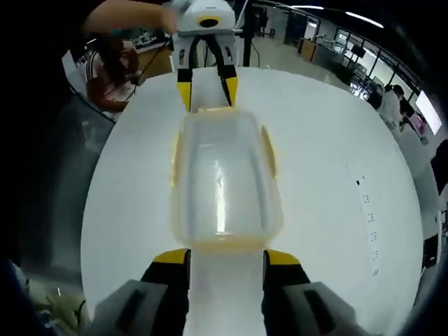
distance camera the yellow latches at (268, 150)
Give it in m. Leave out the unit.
0.253
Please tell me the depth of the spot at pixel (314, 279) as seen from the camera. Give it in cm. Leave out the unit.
15.2
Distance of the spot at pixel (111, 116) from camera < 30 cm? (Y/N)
N
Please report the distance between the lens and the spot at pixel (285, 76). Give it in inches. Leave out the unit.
16.4
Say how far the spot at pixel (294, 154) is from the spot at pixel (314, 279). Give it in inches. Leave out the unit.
8.6
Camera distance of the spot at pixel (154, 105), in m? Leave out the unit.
0.330
